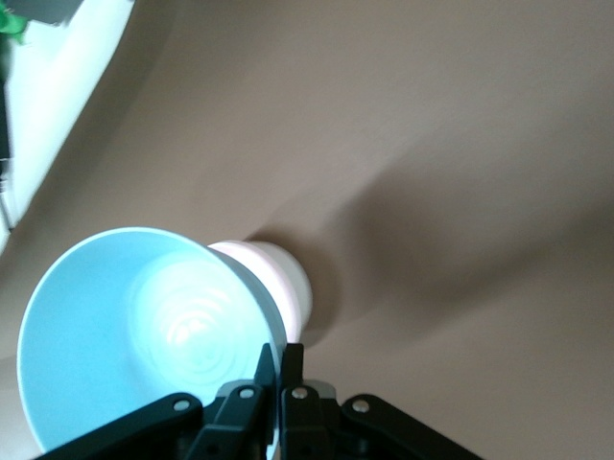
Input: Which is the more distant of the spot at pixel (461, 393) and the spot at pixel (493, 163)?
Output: the spot at pixel (461, 393)
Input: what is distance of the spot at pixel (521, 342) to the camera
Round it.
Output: roughly 11 inches
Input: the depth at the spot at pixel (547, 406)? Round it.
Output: roughly 11 inches
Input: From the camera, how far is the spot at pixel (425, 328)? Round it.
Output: roughly 12 inches
